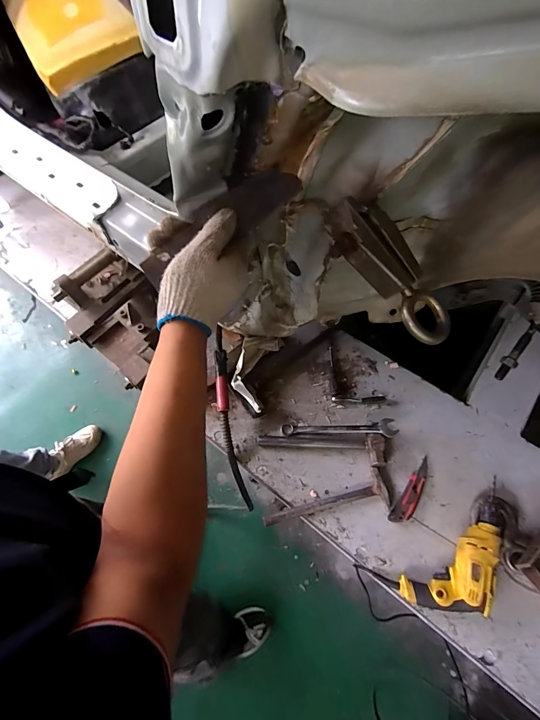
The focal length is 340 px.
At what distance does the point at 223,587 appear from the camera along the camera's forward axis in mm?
1216

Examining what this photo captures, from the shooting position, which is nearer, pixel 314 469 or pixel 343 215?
pixel 343 215

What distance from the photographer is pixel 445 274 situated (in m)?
0.596

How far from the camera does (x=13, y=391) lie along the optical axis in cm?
158.7

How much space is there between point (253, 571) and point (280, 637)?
0.277 metres

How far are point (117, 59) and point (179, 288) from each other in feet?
2.600

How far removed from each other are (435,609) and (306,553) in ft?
1.841

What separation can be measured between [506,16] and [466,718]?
57.37 inches

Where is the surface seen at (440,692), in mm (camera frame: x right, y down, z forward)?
(501, 978, 1027)

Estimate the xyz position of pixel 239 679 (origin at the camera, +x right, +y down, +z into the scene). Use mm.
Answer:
(-102, 1088, 1199)

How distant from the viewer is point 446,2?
14.2 centimetres

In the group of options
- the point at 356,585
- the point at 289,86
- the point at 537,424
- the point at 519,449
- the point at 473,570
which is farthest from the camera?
the point at 537,424

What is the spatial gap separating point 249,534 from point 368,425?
2.327 ft

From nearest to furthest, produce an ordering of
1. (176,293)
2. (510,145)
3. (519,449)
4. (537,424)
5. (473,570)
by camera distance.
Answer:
(176,293)
(510,145)
(473,570)
(519,449)
(537,424)

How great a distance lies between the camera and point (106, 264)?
854 mm

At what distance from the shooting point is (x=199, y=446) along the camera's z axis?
347 millimetres

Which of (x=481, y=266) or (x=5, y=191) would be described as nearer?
(x=481, y=266)

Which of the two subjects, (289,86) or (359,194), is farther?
(359,194)

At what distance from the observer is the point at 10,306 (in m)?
1.817

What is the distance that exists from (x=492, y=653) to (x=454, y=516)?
0.250 meters

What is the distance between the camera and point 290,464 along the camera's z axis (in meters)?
0.878

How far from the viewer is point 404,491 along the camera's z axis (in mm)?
835

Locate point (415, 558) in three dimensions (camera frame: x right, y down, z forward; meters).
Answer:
(0.327, 0.446, 0.780)
